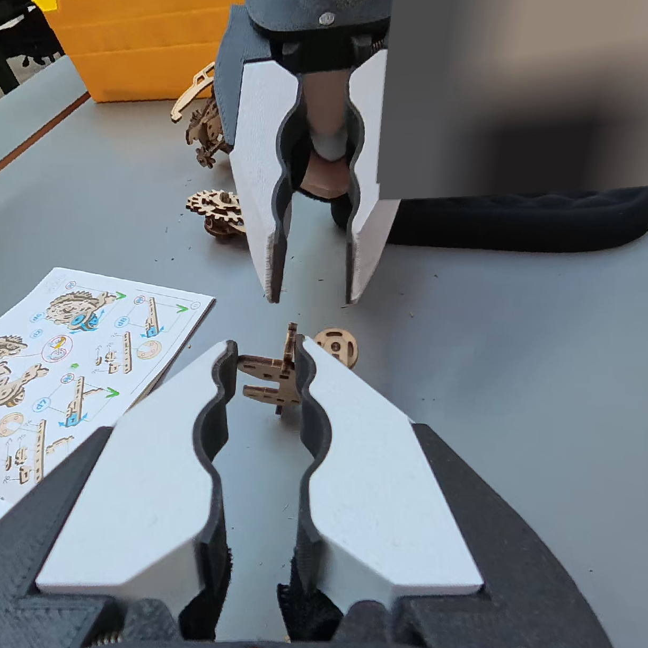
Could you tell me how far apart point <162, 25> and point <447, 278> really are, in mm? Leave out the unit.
393
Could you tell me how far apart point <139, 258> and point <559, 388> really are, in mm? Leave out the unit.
268
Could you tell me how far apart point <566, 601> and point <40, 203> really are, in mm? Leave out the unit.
455
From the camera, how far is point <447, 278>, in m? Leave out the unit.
0.258
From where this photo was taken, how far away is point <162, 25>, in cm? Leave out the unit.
43.8
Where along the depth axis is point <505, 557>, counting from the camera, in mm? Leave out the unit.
67
